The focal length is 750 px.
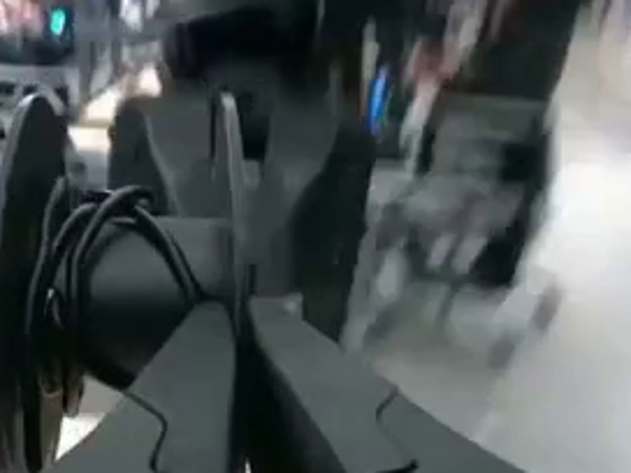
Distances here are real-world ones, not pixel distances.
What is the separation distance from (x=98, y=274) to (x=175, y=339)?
0.036 m

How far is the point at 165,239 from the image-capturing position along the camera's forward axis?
121 mm

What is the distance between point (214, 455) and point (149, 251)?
0.062m

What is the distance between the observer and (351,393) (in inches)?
3.04

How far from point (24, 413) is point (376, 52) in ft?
0.648

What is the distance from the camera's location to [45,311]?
0.115 metres

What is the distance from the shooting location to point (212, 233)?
12.5 centimetres

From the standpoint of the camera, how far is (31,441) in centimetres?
11.2

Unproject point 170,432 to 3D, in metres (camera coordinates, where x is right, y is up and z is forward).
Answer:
(-0.013, -0.017, 0.066)

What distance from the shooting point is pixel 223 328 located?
9.3 cm

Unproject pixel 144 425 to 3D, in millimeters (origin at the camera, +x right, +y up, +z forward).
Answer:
(-15, -17, 67)

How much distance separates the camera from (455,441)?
0.069m

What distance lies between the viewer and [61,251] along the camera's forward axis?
0.120m

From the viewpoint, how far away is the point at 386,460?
6.5cm

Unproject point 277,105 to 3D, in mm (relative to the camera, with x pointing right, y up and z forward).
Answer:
(-14, 45, 259)

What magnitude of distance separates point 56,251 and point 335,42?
0.574 feet
